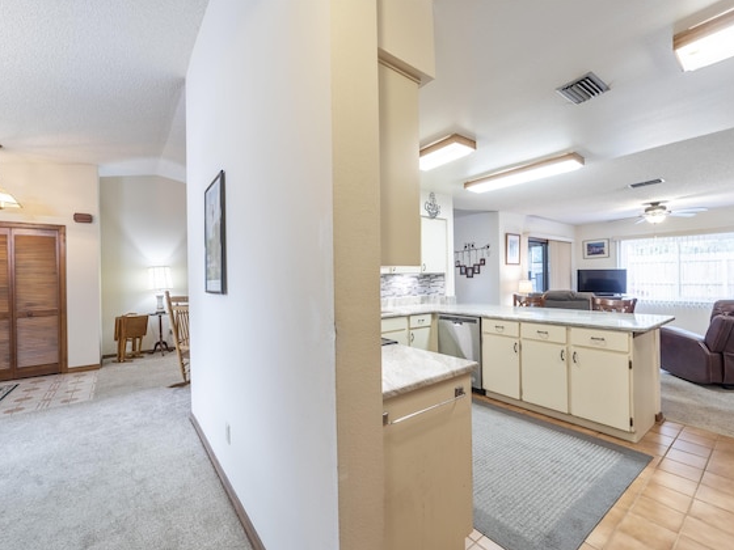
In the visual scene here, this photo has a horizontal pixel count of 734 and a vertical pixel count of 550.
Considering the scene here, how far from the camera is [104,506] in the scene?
1.91 metres

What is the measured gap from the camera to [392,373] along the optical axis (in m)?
1.33

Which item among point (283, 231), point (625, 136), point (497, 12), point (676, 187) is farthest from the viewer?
point (676, 187)

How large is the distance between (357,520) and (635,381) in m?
2.41

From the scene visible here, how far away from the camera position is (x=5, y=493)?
6.76ft

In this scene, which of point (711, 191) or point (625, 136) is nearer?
point (625, 136)

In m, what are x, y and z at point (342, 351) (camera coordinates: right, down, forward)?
(-0.07, 0.22, 0.95)

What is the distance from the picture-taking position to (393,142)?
4.08 ft

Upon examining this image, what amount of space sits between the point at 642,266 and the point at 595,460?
265 inches

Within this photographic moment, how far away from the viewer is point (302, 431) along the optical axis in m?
1.12

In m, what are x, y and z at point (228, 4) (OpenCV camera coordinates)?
(-0.71, -1.40, 1.74)

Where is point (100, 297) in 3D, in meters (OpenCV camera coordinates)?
(-3.78, 0.33, 4.91)

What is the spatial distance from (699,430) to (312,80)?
11.9 feet

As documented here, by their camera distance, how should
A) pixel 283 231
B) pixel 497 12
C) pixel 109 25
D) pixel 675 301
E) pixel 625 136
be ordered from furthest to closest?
pixel 675 301 → pixel 625 136 → pixel 109 25 → pixel 497 12 → pixel 283 231

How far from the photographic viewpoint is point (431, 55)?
1350mm

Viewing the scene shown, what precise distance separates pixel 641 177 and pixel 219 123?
15.9 ft

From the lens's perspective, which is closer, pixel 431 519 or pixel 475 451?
pixel 431 519

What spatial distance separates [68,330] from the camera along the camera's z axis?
461 cm

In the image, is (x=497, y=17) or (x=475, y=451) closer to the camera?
(x=497, y=17)

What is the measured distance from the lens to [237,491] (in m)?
1.82

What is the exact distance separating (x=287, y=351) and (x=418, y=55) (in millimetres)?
1250

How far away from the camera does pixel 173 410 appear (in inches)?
128

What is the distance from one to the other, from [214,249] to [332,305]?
148 centimetres
